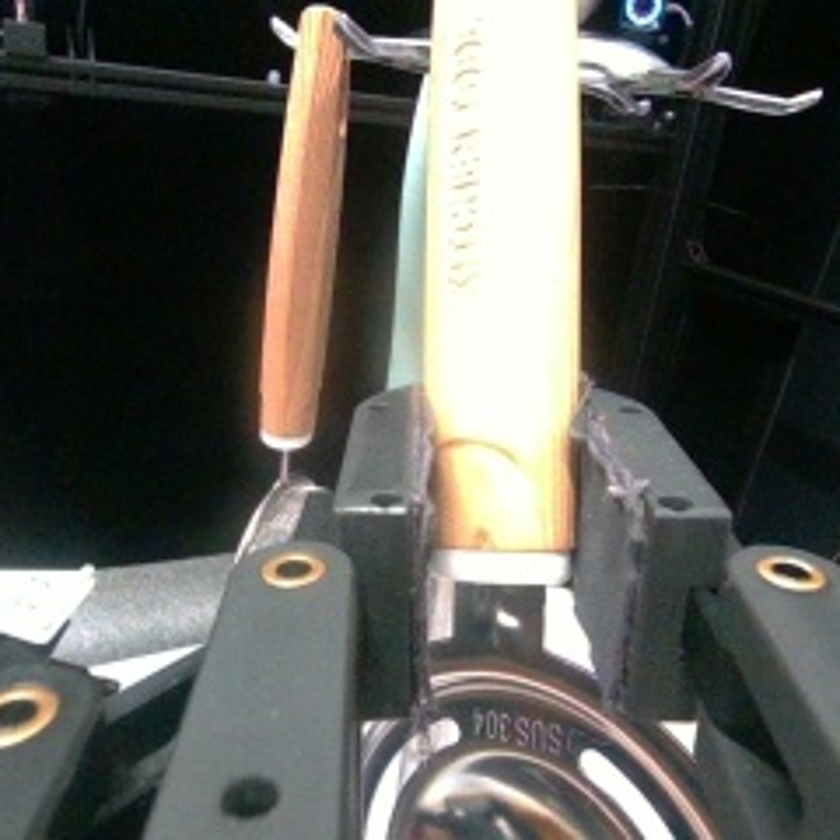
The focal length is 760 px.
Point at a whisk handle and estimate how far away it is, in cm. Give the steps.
Pixel: (309, 246)
Edges: (271, 225), (337, 233)
Span in pixels = √((337 − 271)² + (233 − 225)²) = 66 px
True span ≈ 1.8 cm
Depth = focal length × true span ÷ span in pixels = 760 × 1.8 ÷ 66 = 20.7 cm
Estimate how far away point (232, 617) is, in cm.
6.5
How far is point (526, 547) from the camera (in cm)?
9.8
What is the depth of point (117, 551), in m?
1.35
